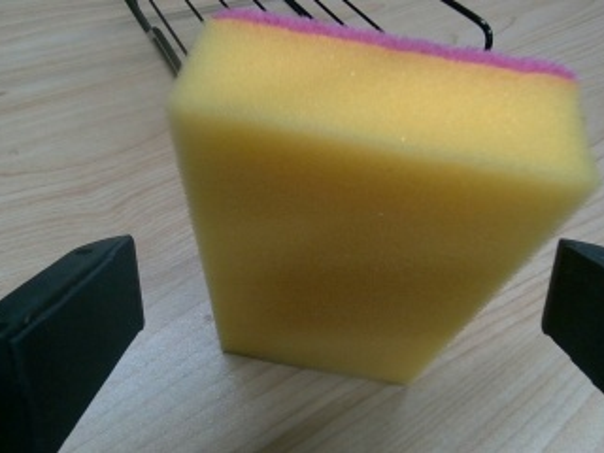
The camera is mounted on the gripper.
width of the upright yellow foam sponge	0.069 meters.
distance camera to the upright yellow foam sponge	0.072 meters.
